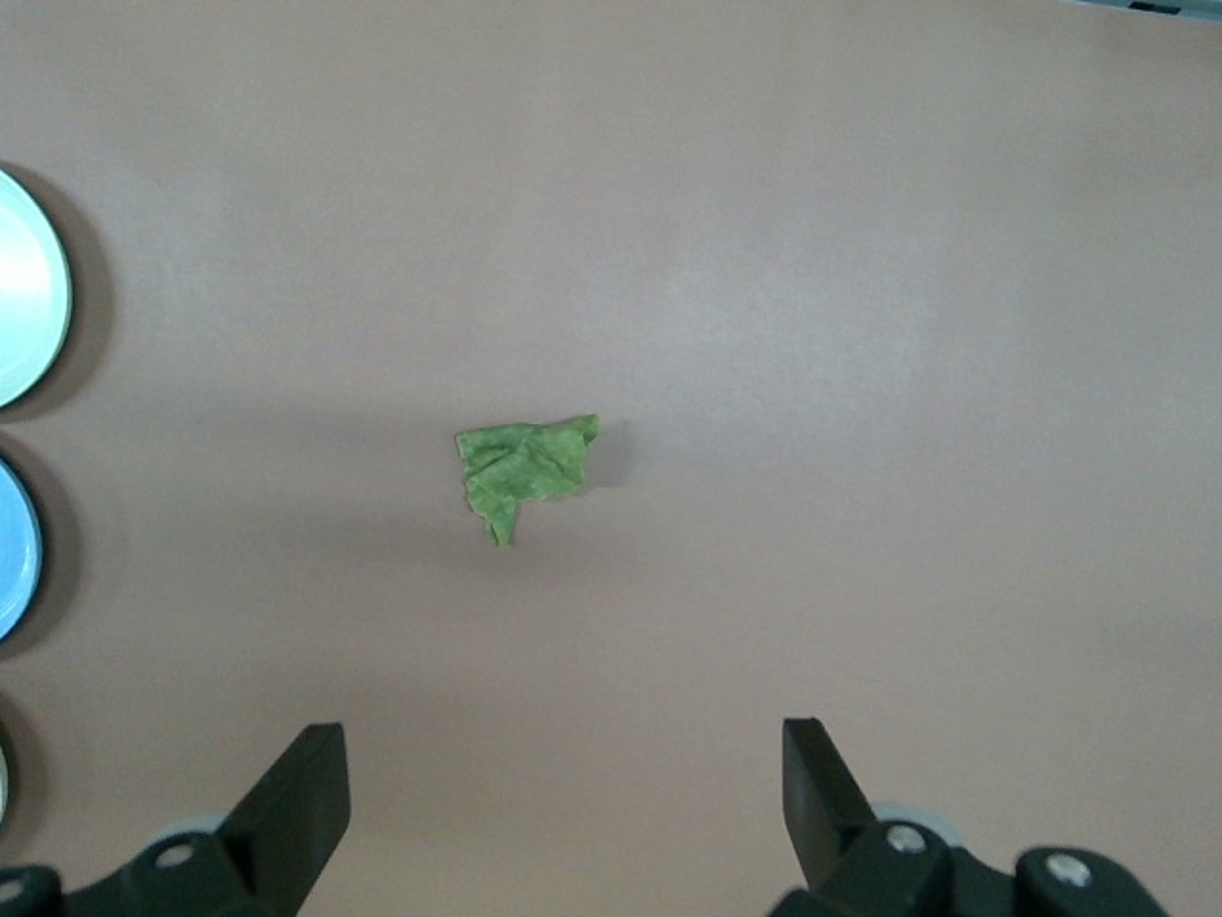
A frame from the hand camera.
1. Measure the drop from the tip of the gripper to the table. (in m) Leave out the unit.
0.411
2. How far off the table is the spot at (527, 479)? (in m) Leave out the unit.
0.016
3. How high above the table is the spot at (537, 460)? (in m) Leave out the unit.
0.020
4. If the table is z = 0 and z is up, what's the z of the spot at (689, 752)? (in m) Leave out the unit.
0.000
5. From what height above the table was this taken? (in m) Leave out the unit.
0.567
